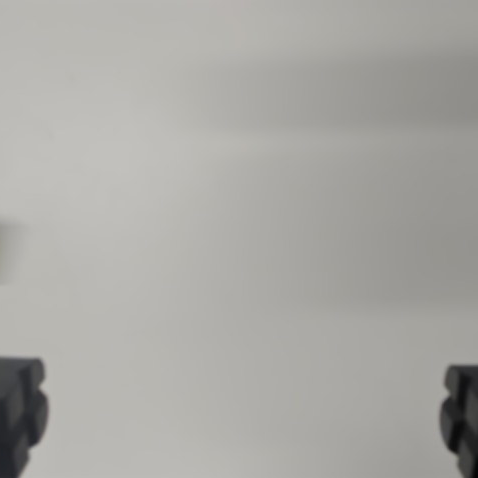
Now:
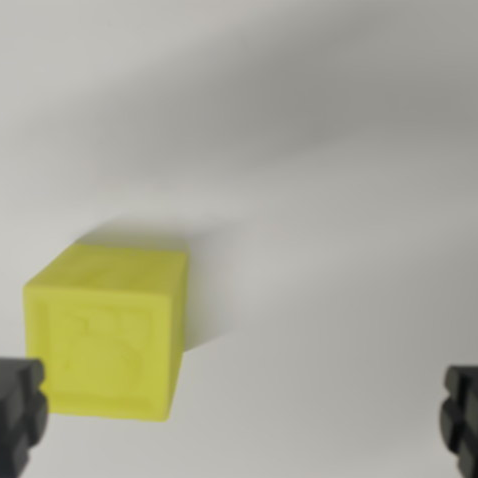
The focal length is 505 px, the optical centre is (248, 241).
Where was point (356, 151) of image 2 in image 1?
[96, 209]
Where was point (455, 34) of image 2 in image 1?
[155, 169]
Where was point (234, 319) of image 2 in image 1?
[12, 277]
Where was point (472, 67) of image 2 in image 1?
[160, 187]
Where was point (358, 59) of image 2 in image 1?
[105, 165]
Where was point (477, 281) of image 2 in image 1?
[145, 295]
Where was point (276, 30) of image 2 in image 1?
[67, 137]
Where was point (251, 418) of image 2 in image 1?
[8, 336]
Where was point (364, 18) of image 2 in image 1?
[112, 146]
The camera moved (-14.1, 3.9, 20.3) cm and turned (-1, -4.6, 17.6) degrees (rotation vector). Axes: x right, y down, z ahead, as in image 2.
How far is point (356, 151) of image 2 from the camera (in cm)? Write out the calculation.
In image 1: (96, 209)
Lens distortion: small
With the camera's turn undone = (96, 209) rotated by (1, 4.6, -17.6) degrees = (135, 241)
Parallax in x = 135 − 356 = -221 px
Pixels from centre = 135 − 248 = -113 px
Depth = (focal length × move right − pixels from centre × move ahead) ÷ parallax = (505 × (-14.1) − (-113) × 20.3) ÷ (-221) = (-7120.5 − (-2293.9)) ÷ (-221) = -4826.6 ÷ (-221) = 21.8 cm
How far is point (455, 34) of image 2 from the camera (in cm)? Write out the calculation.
In image 1: (155, 169)
Lens distortion: small
With the camera's turn undone = (155, 169) rotated by (1, 4.6, -17.6) degrees = (177, 186)
Parallax in x = 177 − 455 = -278 px
Pixels from centre = 177 − 248 = -71 px
Depth = (focal length × move right − pixels from centre × move ahead) ÷ parallax = (505 × (-14.1) − (-71) × 20.3) ÷ (-278) = (-7120.5 − (-1441.3)) ÷ (-278) = -5679.2 ÷ (-278) = 20.4 cm
